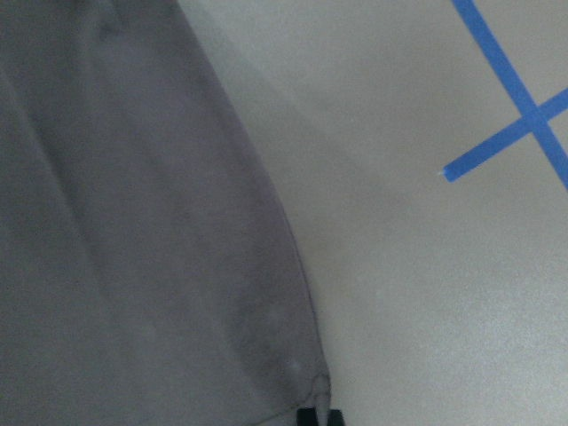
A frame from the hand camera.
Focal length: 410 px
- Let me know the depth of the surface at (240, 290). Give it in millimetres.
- 235mm
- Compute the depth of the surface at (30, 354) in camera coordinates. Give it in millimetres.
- 228mm
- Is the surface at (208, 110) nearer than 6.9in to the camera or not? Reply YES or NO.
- NO
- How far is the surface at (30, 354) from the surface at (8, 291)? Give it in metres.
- 0.037m
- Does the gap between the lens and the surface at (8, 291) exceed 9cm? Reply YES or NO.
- YES
